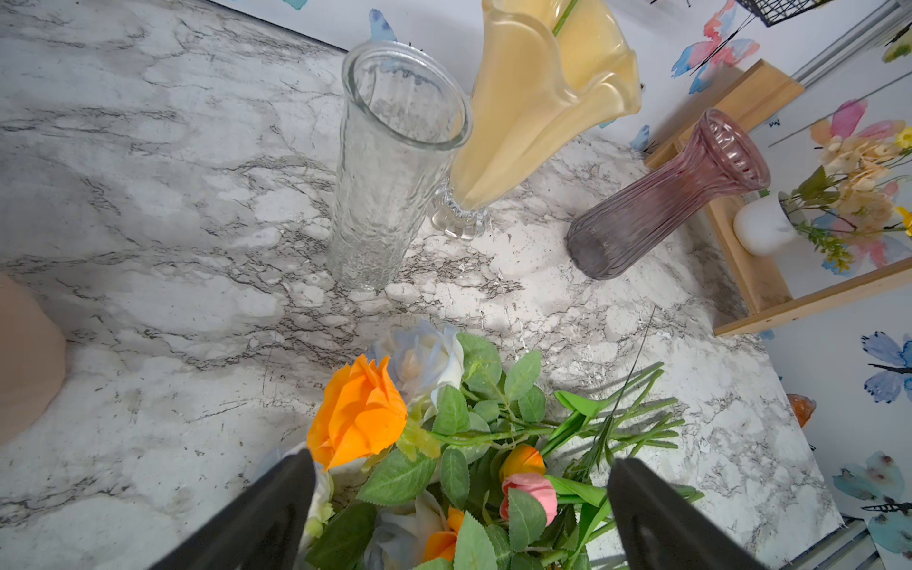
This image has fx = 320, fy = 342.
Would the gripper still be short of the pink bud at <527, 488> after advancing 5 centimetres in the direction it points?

Yes.

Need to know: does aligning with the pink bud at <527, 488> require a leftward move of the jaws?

No.

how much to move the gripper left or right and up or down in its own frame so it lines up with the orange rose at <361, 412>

Left by 5.9 centimetres, then down by 5.8 centimetres.

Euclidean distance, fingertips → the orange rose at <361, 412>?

~11.3 centimetres.

